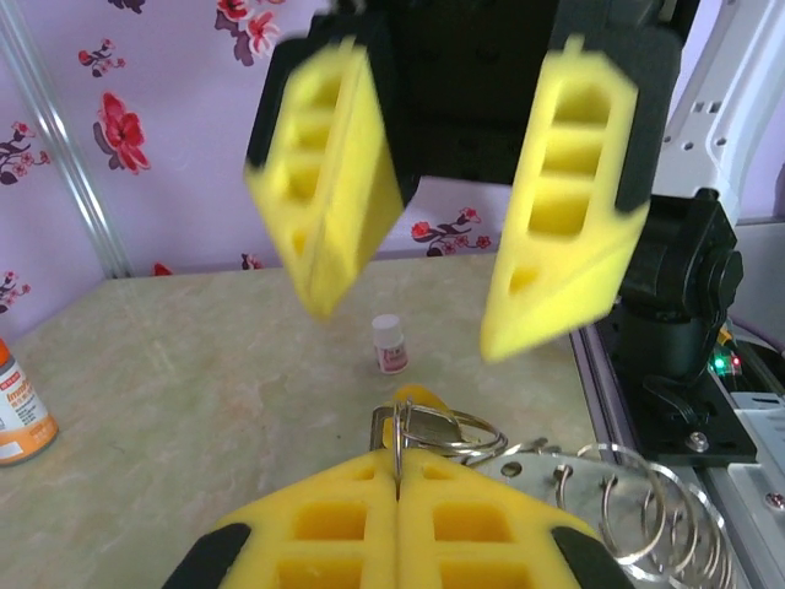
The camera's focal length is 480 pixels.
- What lateral offset do the fingertips have to make up to be aligned with the small white-capped bottle located at (388, 334) (mm)? Answer in JSON. Positive means left.
- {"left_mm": 11}
- If the gripper moves 490 millimetres in the direction it points, is it still short of the small white-capped bottle located at (388, 334), or not? Answer in JSON.
- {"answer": false}
